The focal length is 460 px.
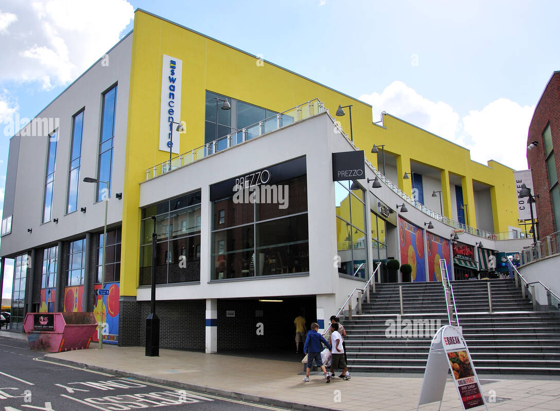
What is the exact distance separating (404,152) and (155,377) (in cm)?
3644

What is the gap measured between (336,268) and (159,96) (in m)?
16.7

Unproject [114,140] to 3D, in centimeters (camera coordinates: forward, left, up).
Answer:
(2792, 1013, 399)

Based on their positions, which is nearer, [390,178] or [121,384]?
[121,384]

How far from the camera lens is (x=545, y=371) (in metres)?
11.6

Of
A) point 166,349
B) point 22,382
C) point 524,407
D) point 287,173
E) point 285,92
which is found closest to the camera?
point 524,407

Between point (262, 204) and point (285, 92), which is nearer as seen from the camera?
point (262, 204)

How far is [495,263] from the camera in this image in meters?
51.6

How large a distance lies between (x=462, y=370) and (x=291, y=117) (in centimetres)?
1305

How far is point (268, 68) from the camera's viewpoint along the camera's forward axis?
3309cm

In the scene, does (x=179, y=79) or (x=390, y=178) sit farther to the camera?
(x=390, y=178)

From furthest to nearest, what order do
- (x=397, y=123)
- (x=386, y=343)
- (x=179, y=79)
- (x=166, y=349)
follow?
(x=397, y=123) → (x=179, y=79) → (x=166, y=349) → (x=386, y=343)

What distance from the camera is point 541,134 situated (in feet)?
84.2

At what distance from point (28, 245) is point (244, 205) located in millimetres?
28347

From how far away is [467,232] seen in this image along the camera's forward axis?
150ft

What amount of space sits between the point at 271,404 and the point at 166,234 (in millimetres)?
16751

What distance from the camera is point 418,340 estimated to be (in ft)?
46.9

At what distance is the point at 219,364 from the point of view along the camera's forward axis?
16.1 metres

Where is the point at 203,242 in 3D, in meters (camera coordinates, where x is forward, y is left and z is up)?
(21.66, 3.66, -1.77)

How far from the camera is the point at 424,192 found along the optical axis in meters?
48.7

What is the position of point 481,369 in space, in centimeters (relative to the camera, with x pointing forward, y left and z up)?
(1217, -529, -431)

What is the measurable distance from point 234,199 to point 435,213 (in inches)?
953

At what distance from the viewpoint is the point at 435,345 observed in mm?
7411
